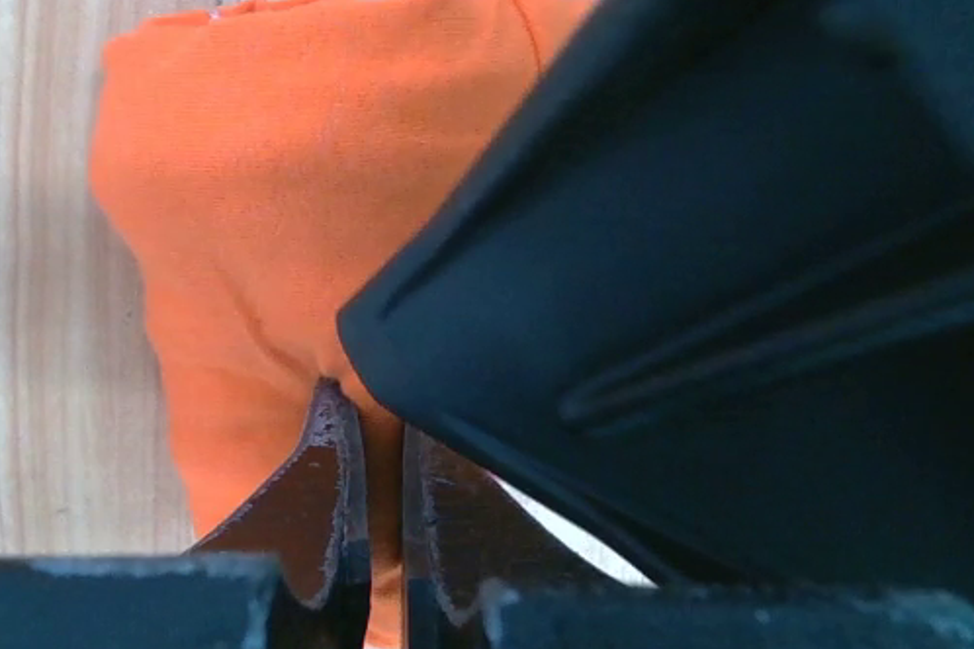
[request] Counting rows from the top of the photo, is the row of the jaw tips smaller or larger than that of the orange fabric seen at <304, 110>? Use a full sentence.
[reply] The row number is larger for the jaw tips.
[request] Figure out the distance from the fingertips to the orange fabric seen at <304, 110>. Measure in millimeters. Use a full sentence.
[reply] The orange fabric seen at <304, 110> lies roughly 59 mm from the fingertips.
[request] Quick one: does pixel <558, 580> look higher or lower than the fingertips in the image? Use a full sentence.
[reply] Pixel <558, 580> is lower in the image.
